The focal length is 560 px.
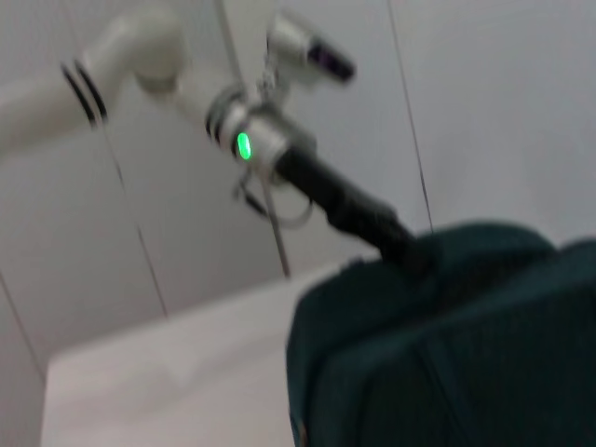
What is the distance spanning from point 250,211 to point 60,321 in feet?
2.136

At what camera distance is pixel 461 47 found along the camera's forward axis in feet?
2.241

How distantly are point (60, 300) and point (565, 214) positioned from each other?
1.473m

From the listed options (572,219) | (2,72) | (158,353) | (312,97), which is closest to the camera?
(572,219)

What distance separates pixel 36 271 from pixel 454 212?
1.292 meters

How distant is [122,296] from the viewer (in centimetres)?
173.2

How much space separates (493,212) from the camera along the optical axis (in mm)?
724

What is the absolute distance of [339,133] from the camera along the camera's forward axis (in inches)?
42.12

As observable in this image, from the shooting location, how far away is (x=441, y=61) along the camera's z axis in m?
0.725

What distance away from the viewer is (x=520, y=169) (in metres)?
0.653

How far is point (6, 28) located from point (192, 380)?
1.234m

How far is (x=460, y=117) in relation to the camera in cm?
72.4

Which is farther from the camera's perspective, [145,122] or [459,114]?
[145,122]

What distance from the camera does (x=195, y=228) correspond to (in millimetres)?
1746

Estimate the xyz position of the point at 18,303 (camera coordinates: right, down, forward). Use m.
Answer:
(-0.820, 0.221, 1.630)

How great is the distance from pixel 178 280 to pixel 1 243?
1.645ft

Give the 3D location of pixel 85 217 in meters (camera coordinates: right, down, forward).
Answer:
(-0.635, -0.025, 1.643)

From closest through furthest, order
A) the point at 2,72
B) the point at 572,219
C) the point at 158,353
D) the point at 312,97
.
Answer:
the point at 572,219 → the point at 158,353 → the point at 312,97 → the point at 2,72

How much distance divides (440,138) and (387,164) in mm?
165

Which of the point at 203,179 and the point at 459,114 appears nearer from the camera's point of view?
the point at 459,114

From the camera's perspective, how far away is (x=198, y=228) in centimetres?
175.0

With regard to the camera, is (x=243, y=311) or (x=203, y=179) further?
(x=203, y=179)

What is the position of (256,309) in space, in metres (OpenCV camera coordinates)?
(-0.075, 0.130, 0.874)
